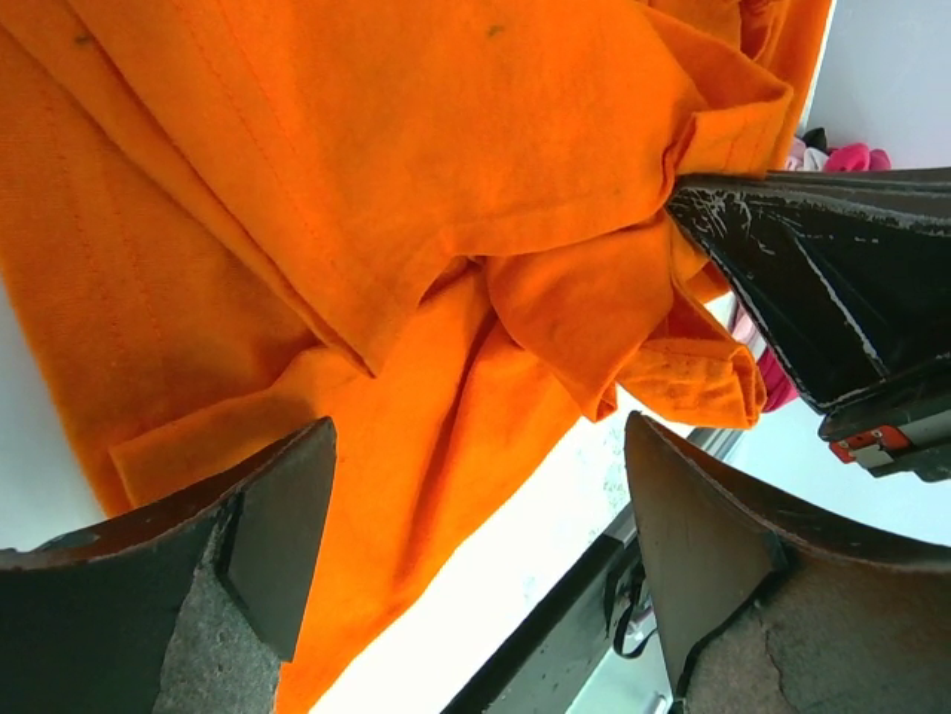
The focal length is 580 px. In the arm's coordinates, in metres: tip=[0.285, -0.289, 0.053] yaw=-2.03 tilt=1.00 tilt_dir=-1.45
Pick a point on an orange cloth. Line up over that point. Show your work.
Orange cloth: at (381, 216)
Going straight down, the gripper lands at: (375, 393)
Offset right in the image ≈ -0.004 m
Offset up in the image ≈ 0.053 m
Image right, in the arm's axes = (cos(yaw), sin(yaw)) = (cos(-2.03), sin(-2.03)) = (-0.443, -0.896)
Image up, in the arm's axes = (-sin(yaw), cos(yaw)) = (0.896, -0.443)
Move = offset right × image right + offset up × image up = -0.004 × (-0.443, -0.896) + 0.053 × (0.896, -0.443) = (0.049, -0.020) m
New position = tip + move = (0.285, -0.289) + (0.049, -0.020) = (0.334, -0.309) m
Distance to move = √(0.049² + (-0.020)²) = 0.053 m
Lined up before the move (within 0.02 m)? 0.053 ≥ 0.02, so no
